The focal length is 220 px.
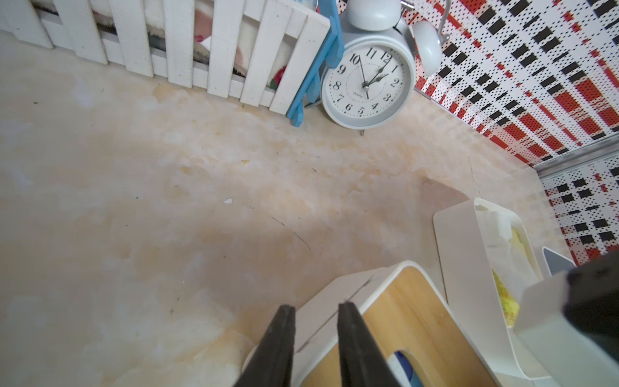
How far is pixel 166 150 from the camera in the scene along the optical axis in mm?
188

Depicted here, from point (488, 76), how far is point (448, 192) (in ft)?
0.985

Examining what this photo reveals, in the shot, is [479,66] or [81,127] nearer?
[81,127]

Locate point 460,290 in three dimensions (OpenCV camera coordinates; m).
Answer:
(0.183, 0.110, 0.268)

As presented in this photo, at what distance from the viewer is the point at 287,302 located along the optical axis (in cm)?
18.9

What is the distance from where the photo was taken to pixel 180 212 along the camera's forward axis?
6.97 inches

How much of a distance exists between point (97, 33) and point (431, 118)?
0.482 metres

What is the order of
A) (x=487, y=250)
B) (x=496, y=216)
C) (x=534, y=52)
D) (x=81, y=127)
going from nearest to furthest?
(x=81, y=127) → (x=487, y=250) → (x=496, y=216) → (x=534, y=52)

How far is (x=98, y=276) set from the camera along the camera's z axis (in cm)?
14.3

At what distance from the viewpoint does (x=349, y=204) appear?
0.259 m

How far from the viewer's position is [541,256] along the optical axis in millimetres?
317

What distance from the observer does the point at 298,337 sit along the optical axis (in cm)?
14.0

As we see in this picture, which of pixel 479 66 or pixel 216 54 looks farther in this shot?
pixel 479 66

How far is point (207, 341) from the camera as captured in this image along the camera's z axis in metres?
0.157

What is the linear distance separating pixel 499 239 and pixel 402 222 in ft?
0.385

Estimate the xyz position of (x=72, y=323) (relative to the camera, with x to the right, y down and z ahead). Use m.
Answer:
(-0.136, 0.070, 0.132)

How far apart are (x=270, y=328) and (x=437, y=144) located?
0.437m
